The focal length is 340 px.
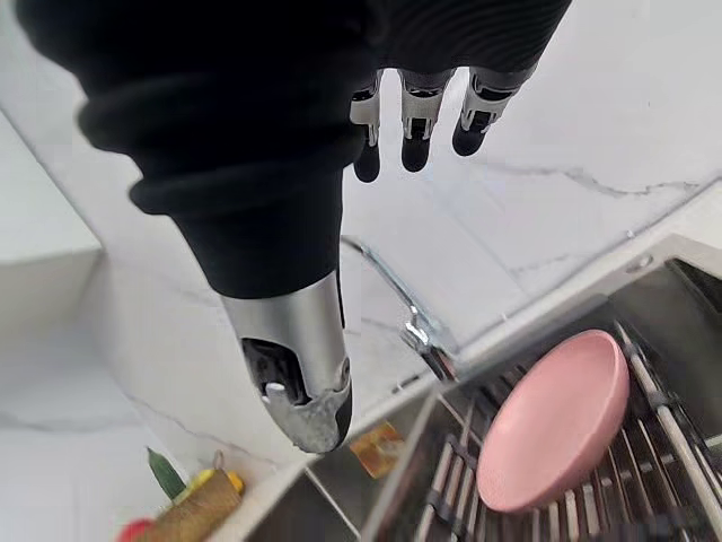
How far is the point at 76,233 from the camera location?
32.77 inches

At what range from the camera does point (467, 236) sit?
558 millimetres

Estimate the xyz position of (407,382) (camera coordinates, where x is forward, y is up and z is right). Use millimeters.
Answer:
(623, -176, 103)

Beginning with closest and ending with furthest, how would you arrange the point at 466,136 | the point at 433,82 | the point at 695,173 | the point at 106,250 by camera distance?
the point at 433,82 < the point at 466,136 < the point at 695,173 < the point at 106,250

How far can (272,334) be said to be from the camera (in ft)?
0.234

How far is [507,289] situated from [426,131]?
44.1cm

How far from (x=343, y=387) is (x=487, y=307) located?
53.7 cm

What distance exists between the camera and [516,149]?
502 millimetres

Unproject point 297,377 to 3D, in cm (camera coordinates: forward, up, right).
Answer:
(7.8, -2.1, -1.2)

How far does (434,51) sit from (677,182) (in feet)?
1.839

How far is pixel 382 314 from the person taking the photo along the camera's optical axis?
627 mm

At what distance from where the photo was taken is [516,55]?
2.79 inches

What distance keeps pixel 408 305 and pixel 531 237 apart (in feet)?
0.731

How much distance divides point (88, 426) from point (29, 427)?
11.8 cm

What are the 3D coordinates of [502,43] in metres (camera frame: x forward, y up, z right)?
(0.066, 0.047, 0.029)

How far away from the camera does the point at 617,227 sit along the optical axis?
48.1 cm

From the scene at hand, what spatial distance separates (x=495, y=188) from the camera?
20.72 inches

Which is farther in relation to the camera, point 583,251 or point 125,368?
point 125,368

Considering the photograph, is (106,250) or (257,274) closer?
(257,274)

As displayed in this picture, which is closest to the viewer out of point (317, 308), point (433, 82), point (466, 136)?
point (317, 308)

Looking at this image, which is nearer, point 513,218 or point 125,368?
point 513,218

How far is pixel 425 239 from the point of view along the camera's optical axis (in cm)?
58.0
